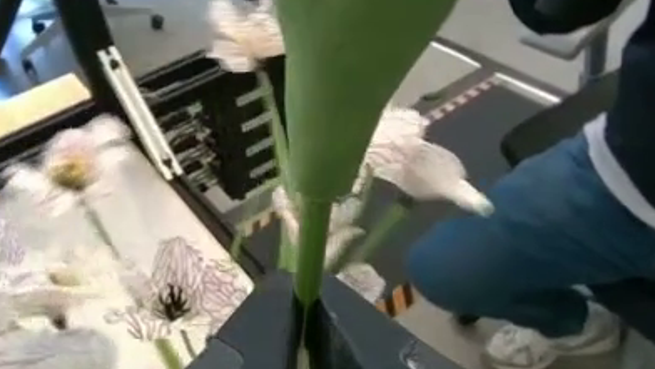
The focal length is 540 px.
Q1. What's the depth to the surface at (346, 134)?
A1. 83 millimeters, roughly.

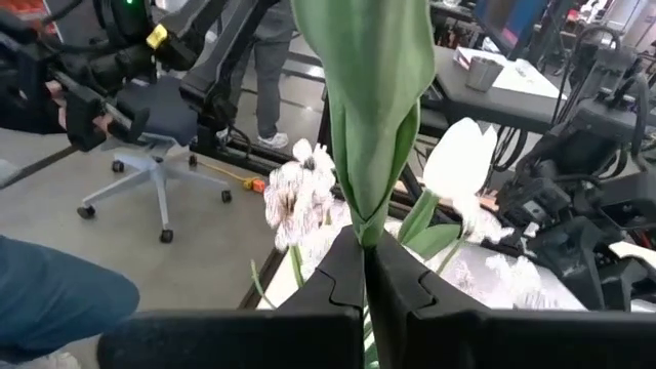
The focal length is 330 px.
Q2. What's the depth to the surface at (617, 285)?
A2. 309 millimeters, roughly.

